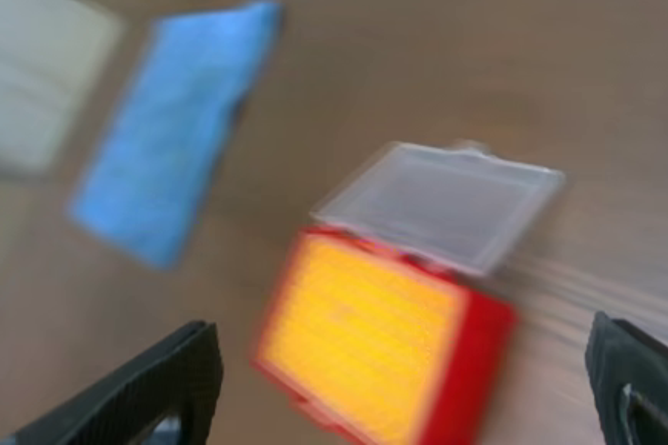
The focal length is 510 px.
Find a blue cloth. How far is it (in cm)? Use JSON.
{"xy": [143, 186], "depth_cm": 59.2}
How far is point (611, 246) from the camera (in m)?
0.259
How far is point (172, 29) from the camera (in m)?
0.727
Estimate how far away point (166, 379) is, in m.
0.084
